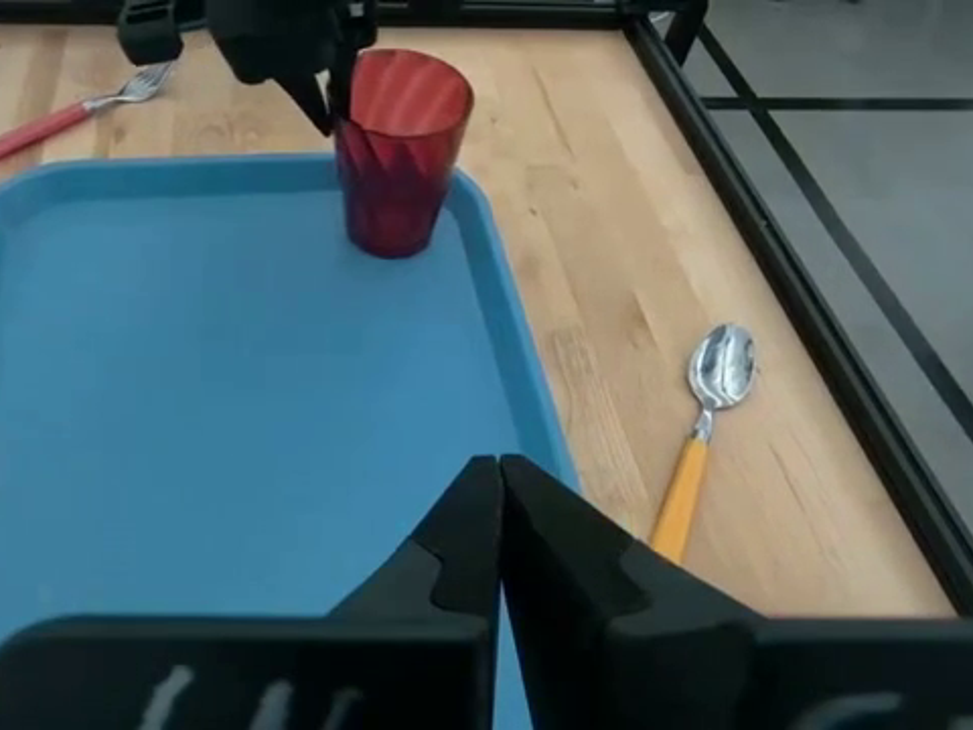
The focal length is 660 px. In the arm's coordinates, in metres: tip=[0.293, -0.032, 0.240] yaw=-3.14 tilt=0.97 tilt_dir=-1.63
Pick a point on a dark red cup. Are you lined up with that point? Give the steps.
Dark red cup: pixel (398, 151)
Spot straight below the gripper: (407, 703)
Offset right in the image ≈ -0.019 m
Offset up in the image ≈ 0.263 m
Image right, in the arm's axes = (cos(yaw), sin(yaw)) = (cos(-3.14), sin(-3.14)) = (-1.000, -0.002)
Image up, in the arm's axes = (-sin(yaw), cos(yaw)) = (0.002, -1.000)
Move = offset right × image right + offset up × image up = -0.019 × (-1.000, -0.002) + 0.263 × (0.002, -1.000) = (0.020, -0.263) m
Target = tip + move = (0.293, -0.032) + (0.020, -0.263) = (0.313, -0.295) m
Distance to move = √(0.020² + (-0.263)²) = 0.264 m
Lined up (within 0.02 m)? 0.264 ≥ 0.02, so no
